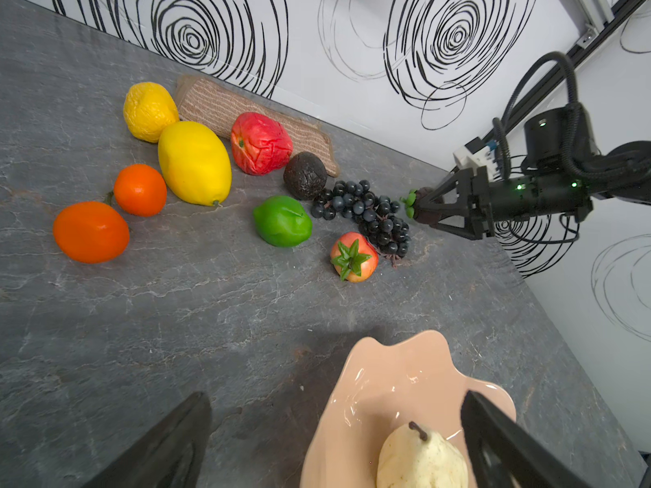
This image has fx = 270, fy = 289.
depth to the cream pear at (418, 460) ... 0.175 m.
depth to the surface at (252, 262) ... 0.297 m.
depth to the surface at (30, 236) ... 0.215 m.
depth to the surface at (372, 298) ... 0.354 m.
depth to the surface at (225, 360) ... 0.229 m.
